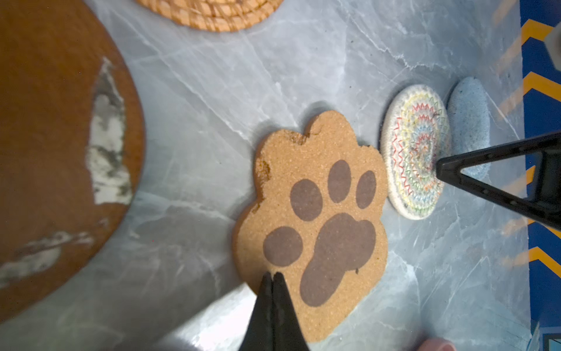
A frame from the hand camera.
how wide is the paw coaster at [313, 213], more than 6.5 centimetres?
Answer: Yes.
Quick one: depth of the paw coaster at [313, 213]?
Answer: Roughly 11.3 centimetres.
